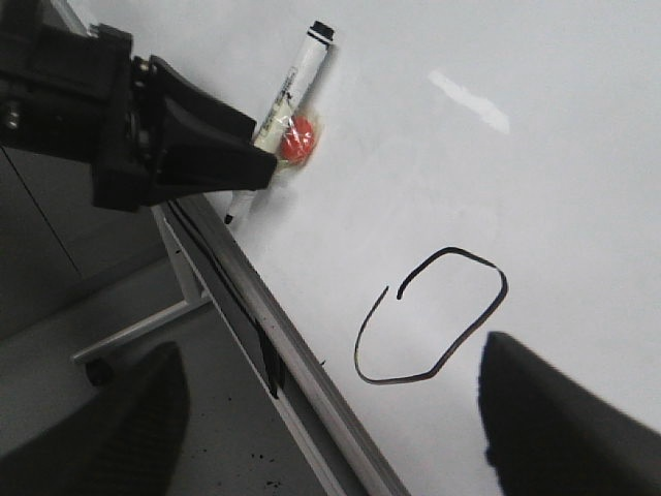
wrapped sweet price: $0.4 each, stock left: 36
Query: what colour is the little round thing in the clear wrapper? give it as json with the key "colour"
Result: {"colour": "red"}
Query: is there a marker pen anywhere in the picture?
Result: yes, there's a marker near the table's edge.
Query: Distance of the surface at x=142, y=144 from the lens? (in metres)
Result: about 0.241 metres
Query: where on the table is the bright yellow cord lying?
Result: the cord is black, not yellow
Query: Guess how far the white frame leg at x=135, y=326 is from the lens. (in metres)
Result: about 1.255 metres
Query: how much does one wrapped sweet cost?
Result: one wrapped sweet costs $0.4.
